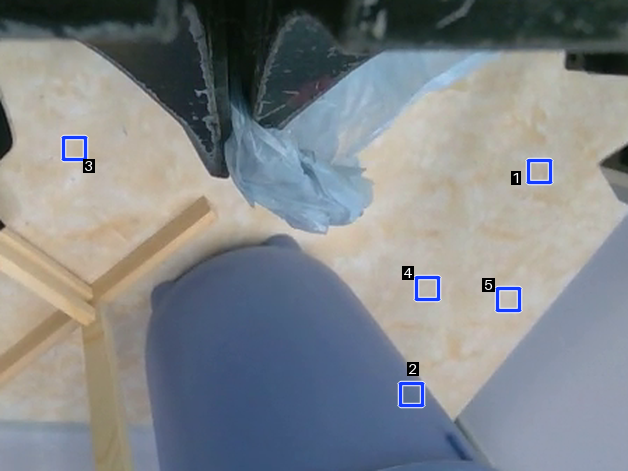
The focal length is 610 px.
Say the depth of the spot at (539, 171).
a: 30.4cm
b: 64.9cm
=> b
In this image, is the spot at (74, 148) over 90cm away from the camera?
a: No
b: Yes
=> a
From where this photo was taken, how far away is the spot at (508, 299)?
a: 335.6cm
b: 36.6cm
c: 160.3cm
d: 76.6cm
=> d
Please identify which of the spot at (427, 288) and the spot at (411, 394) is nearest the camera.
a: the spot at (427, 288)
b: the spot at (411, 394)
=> b
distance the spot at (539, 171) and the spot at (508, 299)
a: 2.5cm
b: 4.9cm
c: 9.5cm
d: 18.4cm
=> d
